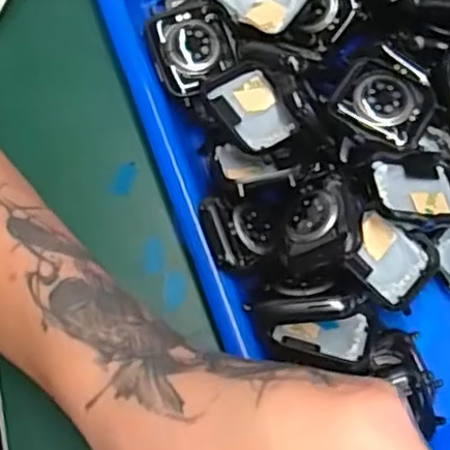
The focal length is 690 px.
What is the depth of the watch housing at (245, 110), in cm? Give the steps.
Edges: (228, 76), (274, 149)
Actual size: about 3.9 cm
Size in pixels = sqrt((274 - 228)^2 + (149 - 76)^2) = 86 px
Depth = focal length * actual size / size in pixels = 690 * 3.9 / 86 = 31.3 cm
